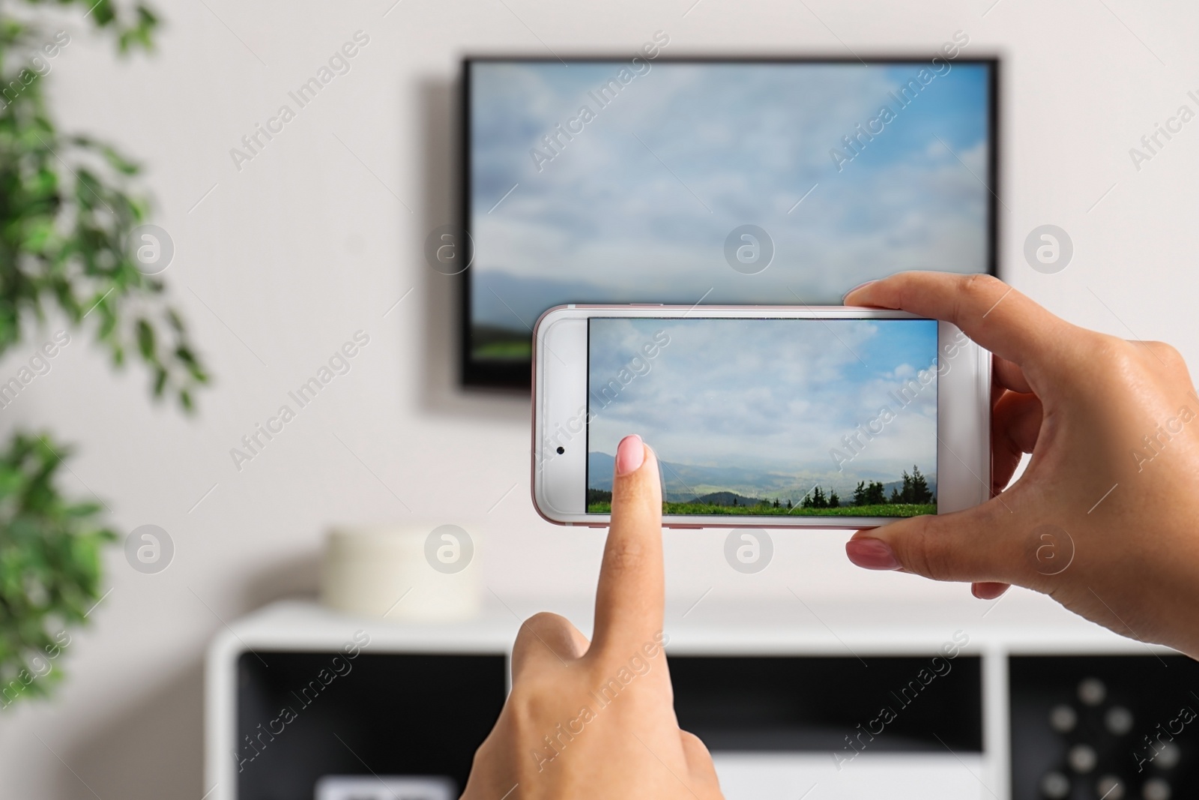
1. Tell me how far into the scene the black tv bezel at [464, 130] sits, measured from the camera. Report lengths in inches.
79in.
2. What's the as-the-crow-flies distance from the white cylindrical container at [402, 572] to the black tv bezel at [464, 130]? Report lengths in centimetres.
76cm.
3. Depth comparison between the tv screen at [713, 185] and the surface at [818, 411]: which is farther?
The tv screen at [713, 185].
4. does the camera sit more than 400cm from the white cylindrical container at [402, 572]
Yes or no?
No.
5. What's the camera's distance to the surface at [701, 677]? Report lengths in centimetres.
203cm.
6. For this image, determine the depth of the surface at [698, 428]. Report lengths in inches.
51in.
